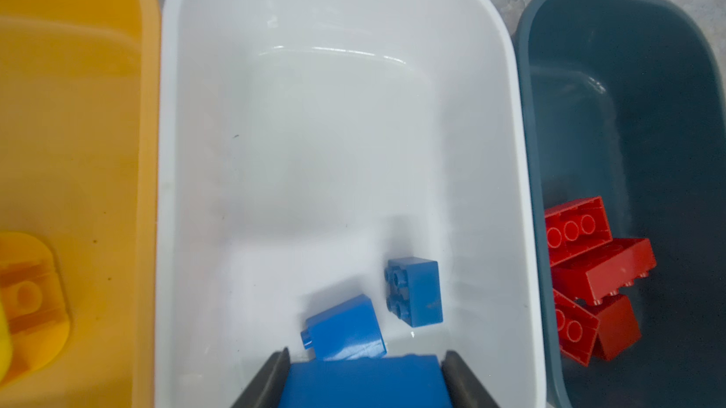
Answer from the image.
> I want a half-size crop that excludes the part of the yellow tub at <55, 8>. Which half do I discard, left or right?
left
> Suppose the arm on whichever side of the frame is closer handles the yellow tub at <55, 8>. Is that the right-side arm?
no
